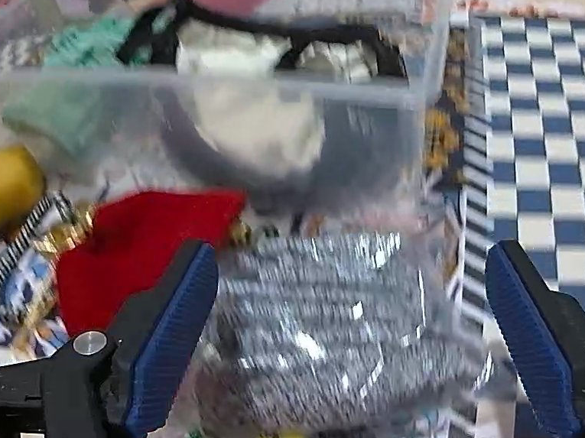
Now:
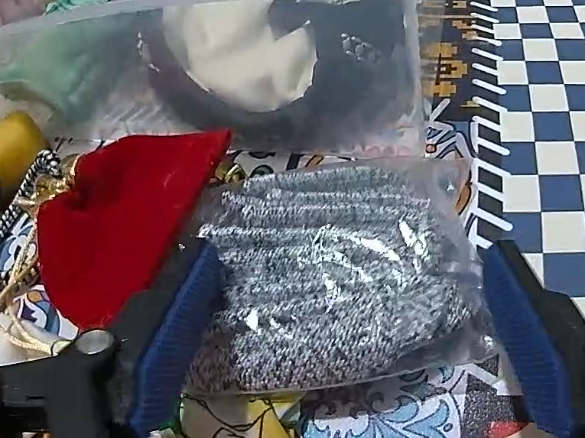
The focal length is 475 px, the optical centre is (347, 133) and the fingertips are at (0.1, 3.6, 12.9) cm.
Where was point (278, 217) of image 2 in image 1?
[290, 279]
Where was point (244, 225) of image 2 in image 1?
[258, 282]
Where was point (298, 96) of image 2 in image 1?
[305, 166]
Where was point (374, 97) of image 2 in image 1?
[374, 167]
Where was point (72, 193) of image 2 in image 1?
[88, 241]
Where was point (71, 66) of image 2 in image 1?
[78, 106]
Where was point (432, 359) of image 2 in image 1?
[420, 408]
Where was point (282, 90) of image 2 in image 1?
[290, 158]
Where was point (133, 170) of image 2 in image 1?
[147, 223]
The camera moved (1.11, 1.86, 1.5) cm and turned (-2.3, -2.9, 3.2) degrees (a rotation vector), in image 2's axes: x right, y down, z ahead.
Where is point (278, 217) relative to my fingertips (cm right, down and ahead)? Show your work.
In image 1: (290, 279)
Lens distortion: too large to triangulate
Depth by eye ≈ 12.7 cm
Right of the camera = (x - centre x) · depth / focal length = (278 - 347) · 12.7 / 475 = -1.8 cm
Down from the camera = (y - centre y) · depth / focal length = (217 - 133) · 12.7 / 475 = 2.2 cm
Offset = (right, down, depth) - fingertips = (-1.8, 2.2, 12.7) - (0.1, 3.6, 12.9) = (-1.9, -1.4, -0.2) cm
Is that point where the fingertips would close? maybe
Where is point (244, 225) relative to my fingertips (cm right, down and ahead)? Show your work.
In image 1: (258, 282)
Lens distortion: small
Corrected for the turn = (258, 282) rotated by (2.3, 2.9, -3.2) degrees = (291, 264)
Parallax in x = 291 - 244 = 47 px
Pixels from centre = 291 - 347 = -56 px
Depth = (focal length · move right - pixels from centre · move ahead) / parallax = (475 · 1.11 - (-56) · 1.5) / 47 = (527.25 - (-84)) / 47 = 611.25 / 47 = 13.0 cm
Right of the camera = (x - centre x) · depth / focal length = (244 - 347) · 13.0 / 475 = -2.8 cm
Down from the camera = (y - centre y) · depth / focal length = (225 - 133) · 13.0 / 475 = 2.5 cm
Offset = (right, down, depth) - fingertips = (-2.8, 2.5, 13.0) - (0.1, 3.6, 12.9) = (-2.9, -1.1, 0.1) cm
Is that point where the fingertips would close? maybe
